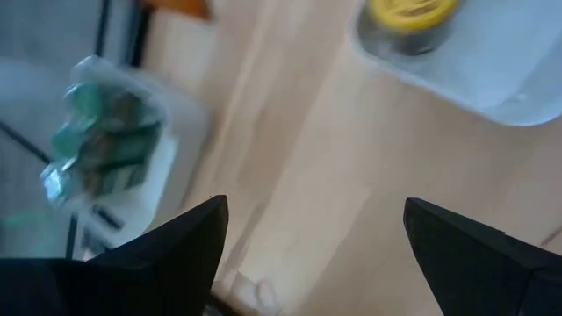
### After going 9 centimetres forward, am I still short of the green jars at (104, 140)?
Yep

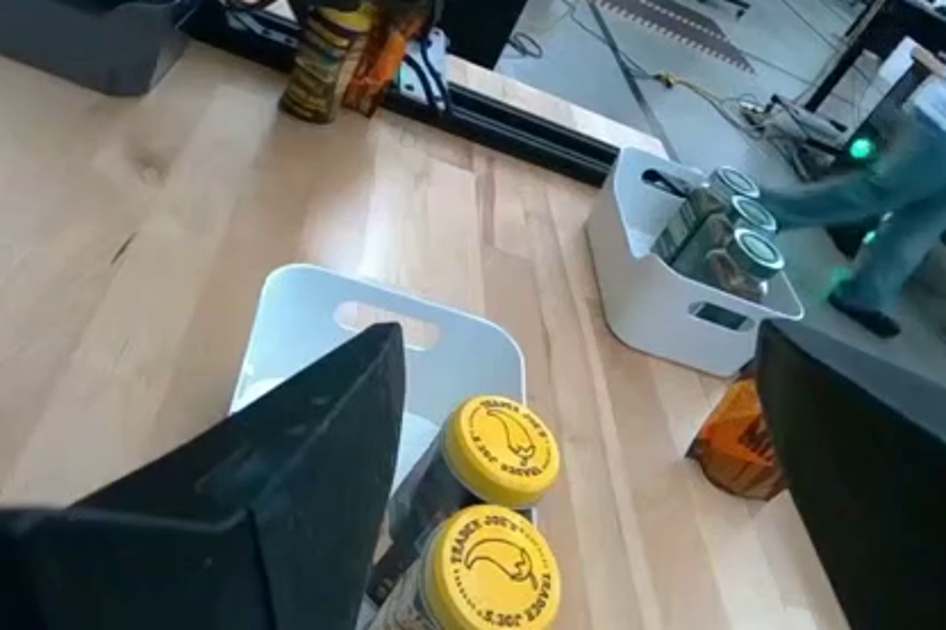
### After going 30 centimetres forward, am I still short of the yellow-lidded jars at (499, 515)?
Nope

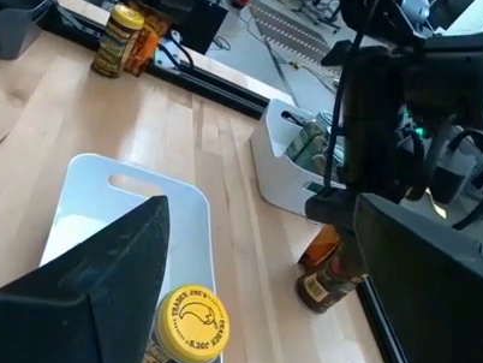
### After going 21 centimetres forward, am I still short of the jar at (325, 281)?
Yep

